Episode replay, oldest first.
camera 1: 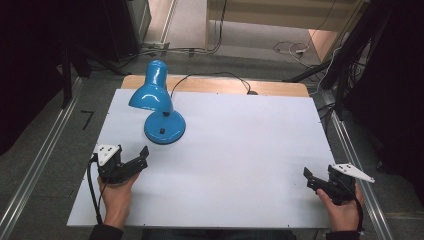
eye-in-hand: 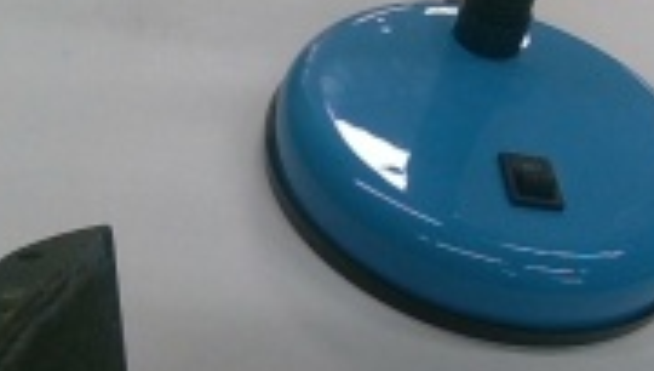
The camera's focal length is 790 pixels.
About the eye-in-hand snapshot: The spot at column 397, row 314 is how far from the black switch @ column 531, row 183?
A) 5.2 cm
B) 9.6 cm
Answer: A
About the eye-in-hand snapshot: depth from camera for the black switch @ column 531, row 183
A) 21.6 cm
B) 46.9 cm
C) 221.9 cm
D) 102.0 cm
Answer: A
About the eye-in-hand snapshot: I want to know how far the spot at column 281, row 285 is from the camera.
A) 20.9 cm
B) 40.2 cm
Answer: A
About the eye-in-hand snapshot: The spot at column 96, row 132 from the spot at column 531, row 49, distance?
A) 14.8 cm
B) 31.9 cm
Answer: A
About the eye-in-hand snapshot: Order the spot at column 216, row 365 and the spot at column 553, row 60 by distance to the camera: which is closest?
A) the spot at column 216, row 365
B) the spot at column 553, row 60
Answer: A
